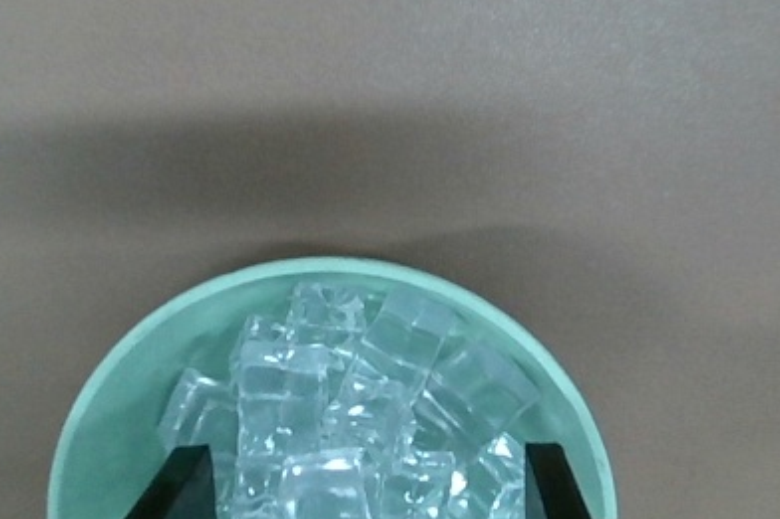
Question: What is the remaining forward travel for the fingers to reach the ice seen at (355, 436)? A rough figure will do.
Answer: The ice seen at (355, 436) lies ahead of the gripper tips, along the gripper axis, by 0.04 m.

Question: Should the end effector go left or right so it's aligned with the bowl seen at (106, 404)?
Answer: Measured against the claw, the bowl seen at (106, 404) lies left.

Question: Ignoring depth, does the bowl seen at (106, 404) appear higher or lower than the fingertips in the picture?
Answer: In the picture, the bowl seen at (106, 404) appears higher than the fingertips.

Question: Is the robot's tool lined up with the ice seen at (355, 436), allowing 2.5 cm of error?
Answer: yep

